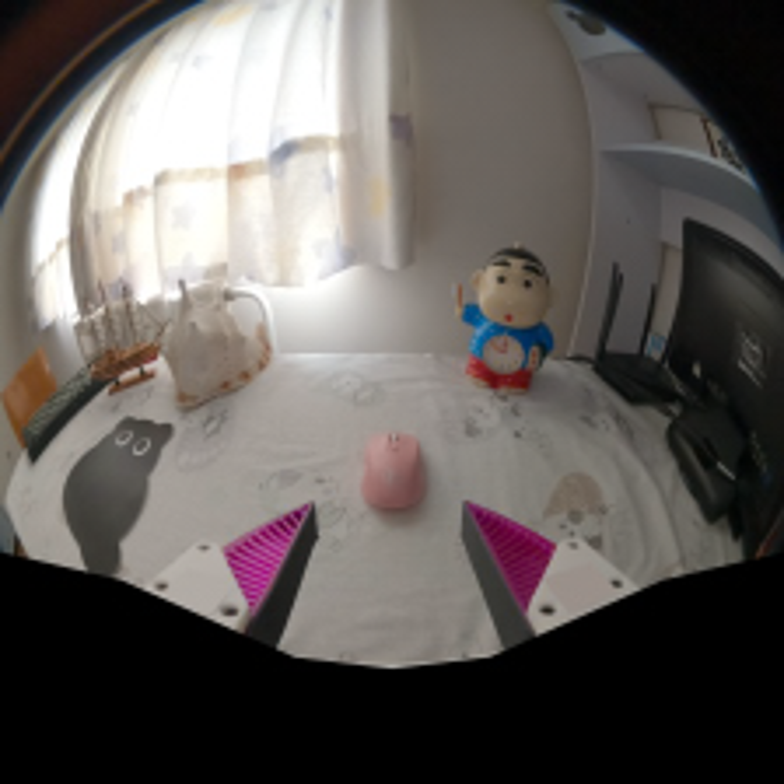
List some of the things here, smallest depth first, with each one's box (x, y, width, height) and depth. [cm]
pink computer mouse: [360, 434, 67, 77]; 29.7 cm
cartoon boy figurine: [455, 245, 98, 147]; 42.9 cm

